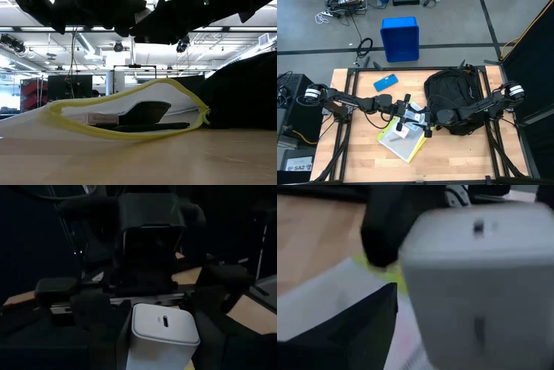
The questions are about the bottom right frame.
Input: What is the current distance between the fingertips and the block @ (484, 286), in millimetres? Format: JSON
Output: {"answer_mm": 48}
